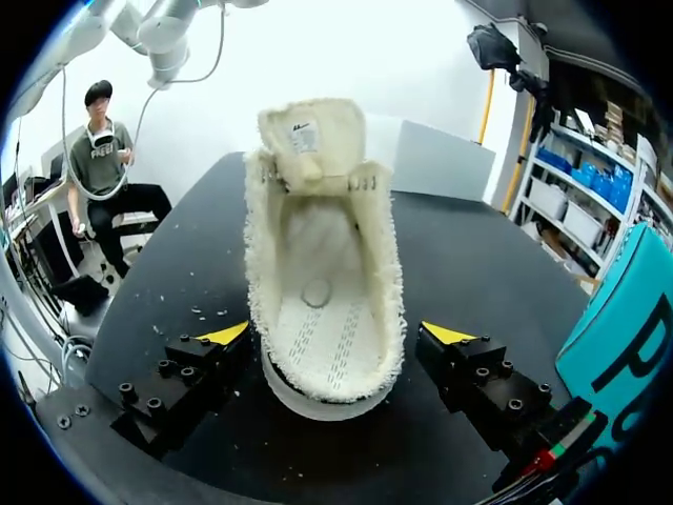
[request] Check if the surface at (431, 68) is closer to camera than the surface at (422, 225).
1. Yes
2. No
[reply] 2. No
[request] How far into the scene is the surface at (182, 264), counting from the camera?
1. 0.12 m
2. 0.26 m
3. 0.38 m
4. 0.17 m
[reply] 4. 0.17 m
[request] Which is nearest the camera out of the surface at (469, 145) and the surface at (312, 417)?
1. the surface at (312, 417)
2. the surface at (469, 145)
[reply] 1. the surface at (312, 417)
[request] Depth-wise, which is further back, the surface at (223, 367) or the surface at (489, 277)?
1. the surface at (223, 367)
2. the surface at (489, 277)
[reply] 2. the surface at (489, 277)
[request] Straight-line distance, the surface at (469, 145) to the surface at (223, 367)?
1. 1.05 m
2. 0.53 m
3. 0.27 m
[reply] 2. 0.53 m
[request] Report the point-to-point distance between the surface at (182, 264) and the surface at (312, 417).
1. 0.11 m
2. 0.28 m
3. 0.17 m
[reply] 3. 0.17 m
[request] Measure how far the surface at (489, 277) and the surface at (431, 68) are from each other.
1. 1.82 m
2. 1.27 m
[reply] 1. 1.82 m
